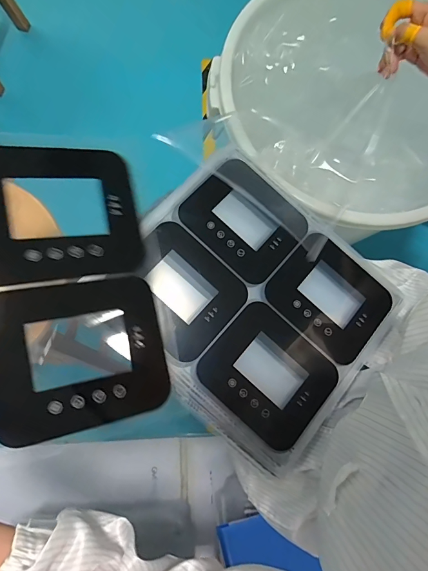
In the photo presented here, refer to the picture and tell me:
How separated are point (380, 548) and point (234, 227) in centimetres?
35.6

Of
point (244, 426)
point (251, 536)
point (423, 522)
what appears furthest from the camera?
point (251, 536)

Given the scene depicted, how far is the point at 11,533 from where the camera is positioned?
11.40 inches

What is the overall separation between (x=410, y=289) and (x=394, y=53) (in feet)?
1.034

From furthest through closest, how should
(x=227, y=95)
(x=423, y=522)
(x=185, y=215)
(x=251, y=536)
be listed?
1. (x=251, y=536)
2. (x=227, y=95)
3. (x=185, y=215)
4. (x=423, y=522)

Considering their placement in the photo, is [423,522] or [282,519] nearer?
[423,522]

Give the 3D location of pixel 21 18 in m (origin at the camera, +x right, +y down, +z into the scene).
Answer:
(-0.651, -0.903, 1.233)

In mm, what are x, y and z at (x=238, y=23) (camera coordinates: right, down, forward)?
(43, -468, 652)

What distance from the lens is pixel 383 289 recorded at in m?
0.489

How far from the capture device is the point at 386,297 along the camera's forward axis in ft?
1.594

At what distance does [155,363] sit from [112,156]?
211mm

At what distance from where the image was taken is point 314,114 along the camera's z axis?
69.8 centimetres

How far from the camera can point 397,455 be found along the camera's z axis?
26.0 cm

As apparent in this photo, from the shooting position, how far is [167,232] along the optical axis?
18.13 inches

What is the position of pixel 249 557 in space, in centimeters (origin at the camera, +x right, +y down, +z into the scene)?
(6.9, 52.6, 70.6)

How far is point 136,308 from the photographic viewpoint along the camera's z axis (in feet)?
1.149

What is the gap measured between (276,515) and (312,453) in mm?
94

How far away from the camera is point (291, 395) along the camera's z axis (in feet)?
1.453

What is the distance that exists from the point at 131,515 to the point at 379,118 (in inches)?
36.24

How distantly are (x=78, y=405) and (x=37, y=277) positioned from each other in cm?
11.5

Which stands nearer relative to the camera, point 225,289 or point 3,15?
point 225,289

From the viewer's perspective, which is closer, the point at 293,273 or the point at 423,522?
the point at 423,522

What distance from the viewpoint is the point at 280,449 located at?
0.425m
